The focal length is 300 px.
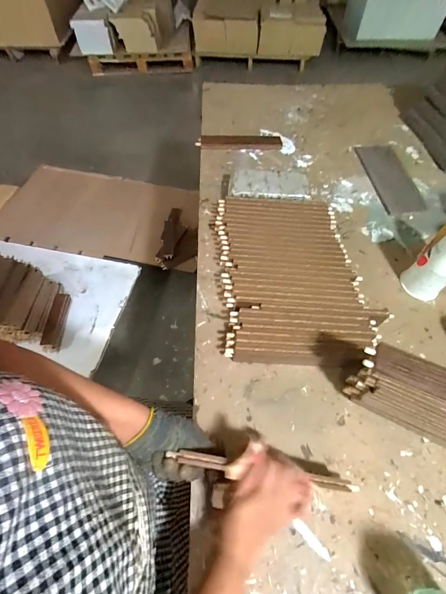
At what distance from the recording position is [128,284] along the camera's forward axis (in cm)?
144.4

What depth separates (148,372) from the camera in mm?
1374

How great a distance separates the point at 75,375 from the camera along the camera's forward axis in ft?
1.380

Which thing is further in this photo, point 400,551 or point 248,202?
point 248,202

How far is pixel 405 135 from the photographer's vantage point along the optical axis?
3.137 ft

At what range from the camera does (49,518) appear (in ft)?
0.680

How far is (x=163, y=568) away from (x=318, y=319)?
475mm

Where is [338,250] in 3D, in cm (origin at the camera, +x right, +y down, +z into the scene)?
(25.8, -10.4, 66.1)

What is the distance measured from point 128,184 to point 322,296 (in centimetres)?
161.8

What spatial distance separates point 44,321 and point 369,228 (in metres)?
1.305

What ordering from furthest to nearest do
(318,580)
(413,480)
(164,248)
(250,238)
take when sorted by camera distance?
(164,248) → (250,238) → (413,480) → (318,580)

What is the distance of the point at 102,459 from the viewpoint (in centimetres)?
31.2

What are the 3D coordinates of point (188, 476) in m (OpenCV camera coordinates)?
(-0.049, 0.254, 0.418)

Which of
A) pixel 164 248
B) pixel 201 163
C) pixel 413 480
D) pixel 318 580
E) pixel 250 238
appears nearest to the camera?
pixel 318 580

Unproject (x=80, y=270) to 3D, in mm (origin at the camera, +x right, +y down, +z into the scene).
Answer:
(-733, -135, 1517)

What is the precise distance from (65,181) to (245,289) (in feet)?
5.801

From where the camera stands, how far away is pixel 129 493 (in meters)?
0.328

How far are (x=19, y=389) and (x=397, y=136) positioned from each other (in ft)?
3.878

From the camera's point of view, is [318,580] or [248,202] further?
[248,202]

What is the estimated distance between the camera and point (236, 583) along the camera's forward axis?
345 millimetres

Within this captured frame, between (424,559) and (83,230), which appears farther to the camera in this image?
(83,230)

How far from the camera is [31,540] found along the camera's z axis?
191 millimetres

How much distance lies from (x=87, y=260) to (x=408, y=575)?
5.204 ft
